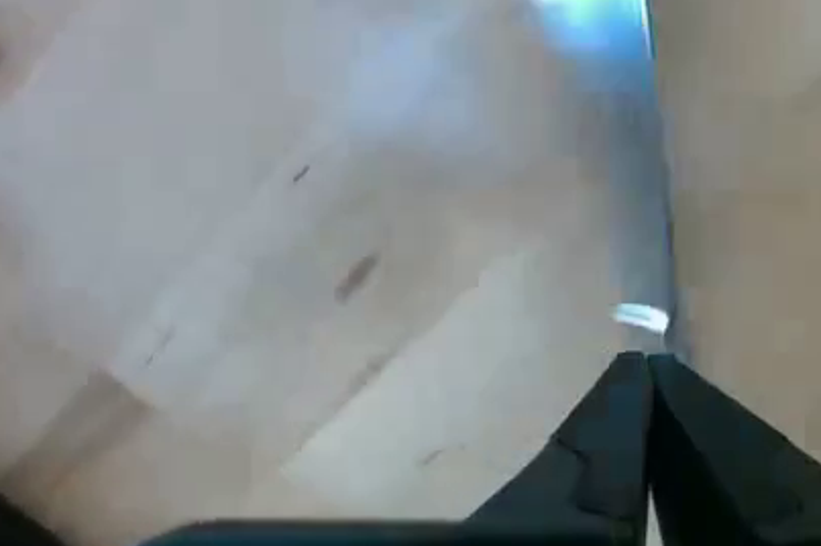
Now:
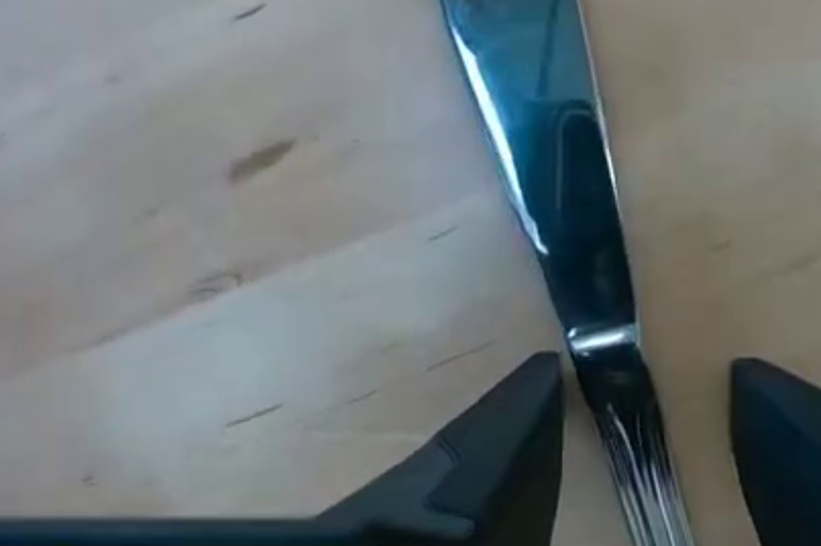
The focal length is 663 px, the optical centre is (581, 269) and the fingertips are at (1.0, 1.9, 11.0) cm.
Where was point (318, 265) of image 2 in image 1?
[429, 339]
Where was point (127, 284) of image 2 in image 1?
[302, 399]
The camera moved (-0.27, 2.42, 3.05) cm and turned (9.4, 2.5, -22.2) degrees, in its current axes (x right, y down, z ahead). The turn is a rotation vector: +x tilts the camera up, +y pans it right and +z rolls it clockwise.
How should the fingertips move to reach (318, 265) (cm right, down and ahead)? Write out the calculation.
Match in image 1: (429, 339)
Lens distortion: small
With the camera's turn undone = (429, 339) rotated by (-9.4, -2.5, 22.2) degrees = (358, 379)
Shift in y = 379 - 265 = 114 px
Pixels from centre = 379 - 269 = 110 px
Depth = (focal length · move down - pixels from centre · move ahead) / shift = (663 · 2.42 - 110 · 3.05) / 114 = (1604.46 - 335.5) / 114 = 1268.96 / 114 = 11.1 cm
Right of the camera = (x - centre x) · depth / focal length = (318 - 581) · 11.1 / 663 = -4.4 cm
Down from the camera = (y - centre y) · depth / focal length = (265 - 269) · 11.1 / 663 = -0.1 cm
From the fingertips = (right, down, depth) - fingertips = (-4.4, -0.1, 11.1) - (1.0, 1.9, 11.0) = (-5.4, -2.0, 0.1) cm
Between the fingers? no
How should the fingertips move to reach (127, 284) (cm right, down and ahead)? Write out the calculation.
Match in image 1: (302, 399)
Lens distortion: small
With the camera's turn undone = (302, 399) rotated by (-9.4, -2.5, 22.2) degrees = (206, 388)
Shift in y = 388 - 284 = 104 px
Pixels from centre = 388 - 269 = 119 px
Depth = (focal length · move down - pixels from centre · move ahead) / shift = (663 · 2.42 - 119 · 3.05) / 104 = (1604.46 - 362.95) / 104 = 1241.51 / 104 = 11.9 cm
Right of the camera ≈ -8.3 cm
Down from the camera ≈ 0.3 cm
From the fingertips = (right, down, depth) - fingertips = (-8.3, 0.3, 11.9) - (1.0, 1.9, 11.0) = (-9.3, -1.6, 0.9) cm
Between the fingers? no
